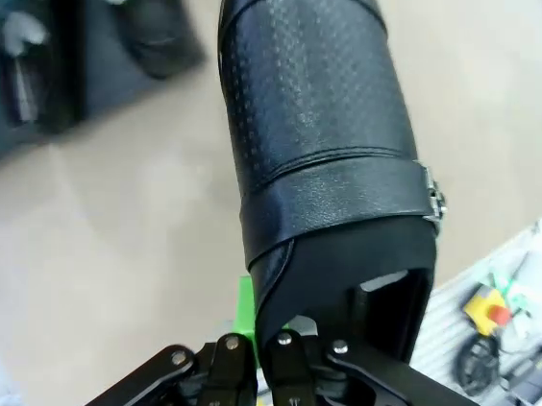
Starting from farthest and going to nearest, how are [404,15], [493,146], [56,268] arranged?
[493,146]
[404,15]
[56,268]

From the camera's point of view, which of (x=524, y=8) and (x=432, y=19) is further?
(x=524, y=8)

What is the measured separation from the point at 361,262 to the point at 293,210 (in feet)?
0.083

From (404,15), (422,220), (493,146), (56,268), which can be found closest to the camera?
(422,220)

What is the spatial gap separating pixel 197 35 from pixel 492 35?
1.593 ft

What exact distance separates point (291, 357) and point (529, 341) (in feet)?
3.075

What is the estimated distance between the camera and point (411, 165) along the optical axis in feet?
0.345

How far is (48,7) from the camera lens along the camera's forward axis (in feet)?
0.739

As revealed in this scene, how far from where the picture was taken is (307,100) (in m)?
0.108

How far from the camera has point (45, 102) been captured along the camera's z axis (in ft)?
0.779

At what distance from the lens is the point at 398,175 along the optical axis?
0.334 ft

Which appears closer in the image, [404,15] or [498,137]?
[404,15]

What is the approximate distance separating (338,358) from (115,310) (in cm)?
39.5

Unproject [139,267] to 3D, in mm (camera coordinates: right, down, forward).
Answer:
(-163, 80, 409)

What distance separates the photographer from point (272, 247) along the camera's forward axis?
108mm

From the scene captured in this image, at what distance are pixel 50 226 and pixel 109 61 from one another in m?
0.222

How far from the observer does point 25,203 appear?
0.378 m

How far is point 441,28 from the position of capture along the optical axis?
1.474 ft

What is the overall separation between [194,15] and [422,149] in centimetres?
35.5

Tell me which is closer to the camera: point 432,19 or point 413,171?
point 413,171

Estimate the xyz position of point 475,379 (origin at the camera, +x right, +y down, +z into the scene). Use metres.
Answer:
(0.465, 0.399, 0.625)

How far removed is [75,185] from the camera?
38.9cm

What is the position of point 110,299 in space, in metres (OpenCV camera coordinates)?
(-0.205, 0.125, 0.405)
